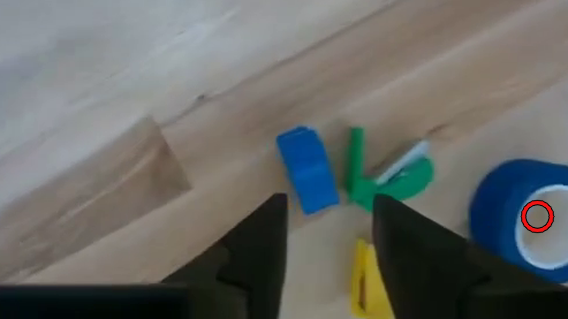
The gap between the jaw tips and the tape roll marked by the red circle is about 161 mm.
